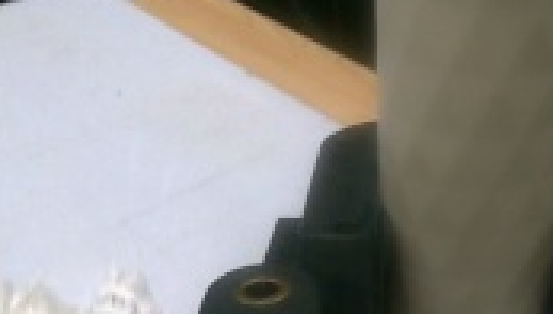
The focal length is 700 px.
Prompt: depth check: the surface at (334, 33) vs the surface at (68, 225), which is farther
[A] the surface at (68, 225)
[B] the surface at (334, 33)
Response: [B]

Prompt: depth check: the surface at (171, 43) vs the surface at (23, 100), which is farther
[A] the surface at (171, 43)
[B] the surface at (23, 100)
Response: [A]

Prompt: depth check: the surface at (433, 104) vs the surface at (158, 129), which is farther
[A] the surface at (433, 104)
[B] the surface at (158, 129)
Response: [B]

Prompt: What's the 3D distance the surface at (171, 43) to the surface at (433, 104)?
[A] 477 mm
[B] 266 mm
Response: [A]

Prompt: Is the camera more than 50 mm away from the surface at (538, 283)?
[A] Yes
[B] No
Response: [A]

